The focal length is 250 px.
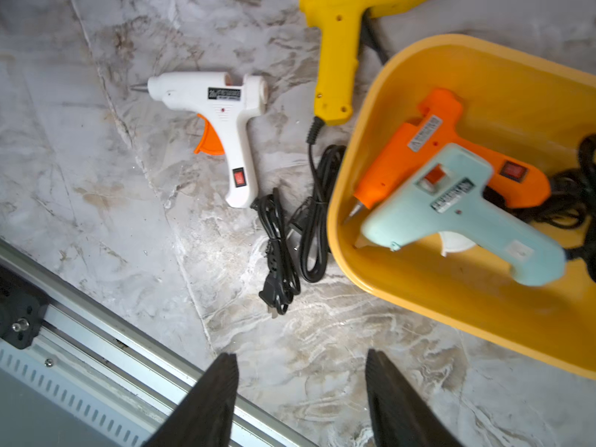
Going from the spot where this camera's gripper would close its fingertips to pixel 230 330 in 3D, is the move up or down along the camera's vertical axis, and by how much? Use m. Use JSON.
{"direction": "down", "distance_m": 0.055}

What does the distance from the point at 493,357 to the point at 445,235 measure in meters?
0.140

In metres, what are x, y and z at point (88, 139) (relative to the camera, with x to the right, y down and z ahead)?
(-0.212, -0.080, 0.258)

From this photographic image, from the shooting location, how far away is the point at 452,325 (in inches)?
6.79

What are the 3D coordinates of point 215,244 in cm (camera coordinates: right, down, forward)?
(-8.4, 2.0, 25.7)

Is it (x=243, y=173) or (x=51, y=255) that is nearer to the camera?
(x=243, y=173)

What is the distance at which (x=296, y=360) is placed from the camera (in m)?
0.263

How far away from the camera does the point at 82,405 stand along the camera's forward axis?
303 mm

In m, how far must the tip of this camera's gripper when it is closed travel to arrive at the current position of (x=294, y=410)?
0.223

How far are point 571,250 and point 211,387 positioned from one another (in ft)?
0.758

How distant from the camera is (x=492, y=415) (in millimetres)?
244

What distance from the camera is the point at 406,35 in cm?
20.8

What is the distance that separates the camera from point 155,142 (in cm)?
25.0

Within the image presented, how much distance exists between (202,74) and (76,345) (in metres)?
0.319

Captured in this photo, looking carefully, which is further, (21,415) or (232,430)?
(21,415)

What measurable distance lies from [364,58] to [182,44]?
0.550ft

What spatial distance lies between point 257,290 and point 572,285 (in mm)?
287

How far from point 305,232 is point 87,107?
0.248 meters

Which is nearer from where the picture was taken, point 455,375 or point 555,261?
point 555,261

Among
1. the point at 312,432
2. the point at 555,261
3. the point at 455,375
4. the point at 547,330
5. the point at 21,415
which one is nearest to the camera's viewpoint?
the point at 555,261

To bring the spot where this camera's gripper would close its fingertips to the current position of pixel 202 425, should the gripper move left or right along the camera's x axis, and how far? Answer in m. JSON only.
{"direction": "left", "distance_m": 0.027}

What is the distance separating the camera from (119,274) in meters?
0.275

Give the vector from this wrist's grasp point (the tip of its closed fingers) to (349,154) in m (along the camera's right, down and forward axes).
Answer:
(0.031, -0.093, 0.069)

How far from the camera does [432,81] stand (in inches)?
7.17

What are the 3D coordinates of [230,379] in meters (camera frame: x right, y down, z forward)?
(-0.024, 0.051, 0.089)

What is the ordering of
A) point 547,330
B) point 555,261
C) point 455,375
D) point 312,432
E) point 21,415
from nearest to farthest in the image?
1. point 555,261
2. point 547,330
3. point 455,375
4. point 312,432
5. point 21,415

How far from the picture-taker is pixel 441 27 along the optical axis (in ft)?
0.671
